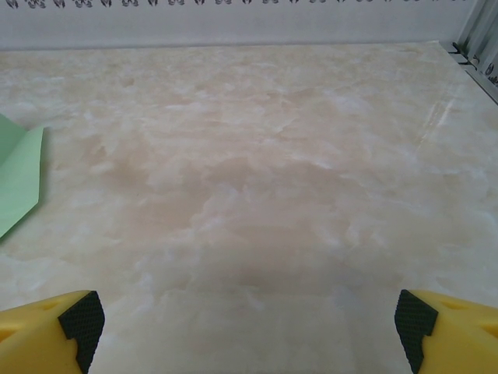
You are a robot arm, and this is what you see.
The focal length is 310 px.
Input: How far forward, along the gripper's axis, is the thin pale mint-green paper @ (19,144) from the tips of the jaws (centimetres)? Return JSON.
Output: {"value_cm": 18.7}
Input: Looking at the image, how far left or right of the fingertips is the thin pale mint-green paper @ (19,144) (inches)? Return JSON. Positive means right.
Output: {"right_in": -7.9}
